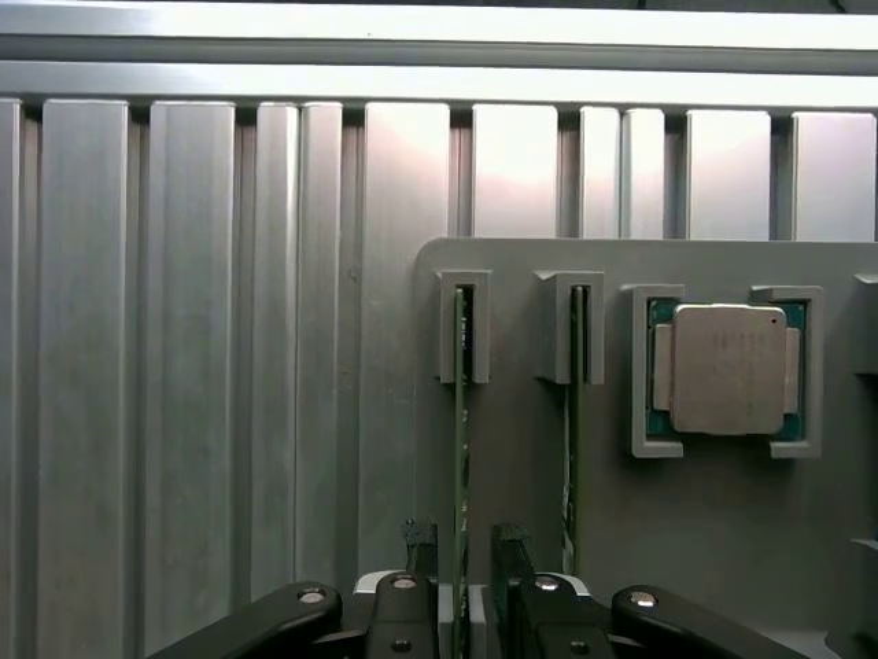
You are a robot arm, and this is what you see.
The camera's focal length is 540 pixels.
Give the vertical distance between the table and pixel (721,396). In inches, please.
0.8 inches
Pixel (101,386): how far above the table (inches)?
0.0 inches
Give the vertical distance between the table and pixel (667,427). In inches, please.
0.7 inches
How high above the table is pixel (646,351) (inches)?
0.7 inches
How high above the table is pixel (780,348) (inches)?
0.8 inches
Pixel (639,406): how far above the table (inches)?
0.7 inches
